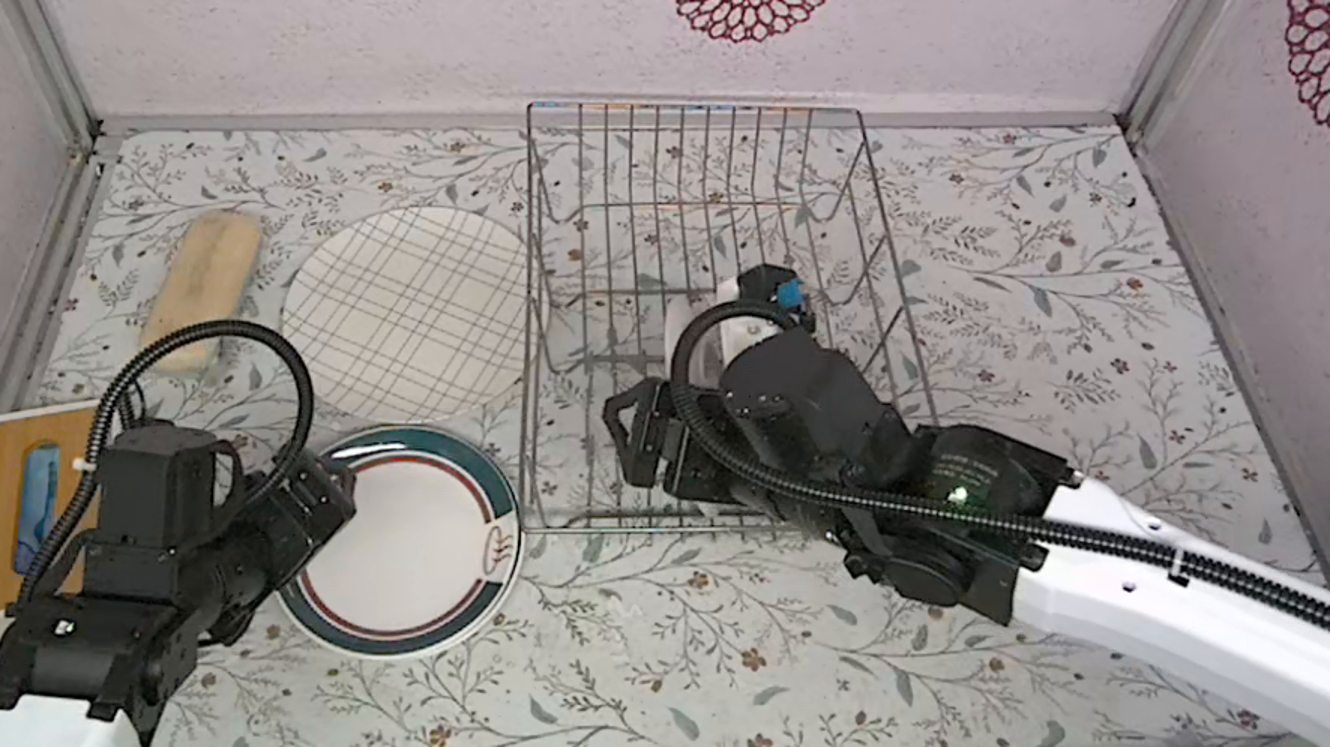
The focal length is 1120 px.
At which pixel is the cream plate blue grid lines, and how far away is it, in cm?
(401, 314), 107.3 cm
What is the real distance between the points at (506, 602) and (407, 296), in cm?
32.6
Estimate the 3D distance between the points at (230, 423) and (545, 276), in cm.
32.5
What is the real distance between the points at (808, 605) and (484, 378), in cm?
34.2
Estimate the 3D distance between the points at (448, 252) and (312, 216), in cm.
15.3
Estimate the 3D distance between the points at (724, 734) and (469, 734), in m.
0.191
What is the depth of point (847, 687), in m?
0.860
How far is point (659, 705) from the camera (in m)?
0.853
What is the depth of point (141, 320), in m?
1.068
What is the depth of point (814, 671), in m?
0.870
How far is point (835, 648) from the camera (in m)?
0.874
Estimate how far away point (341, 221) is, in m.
1.149
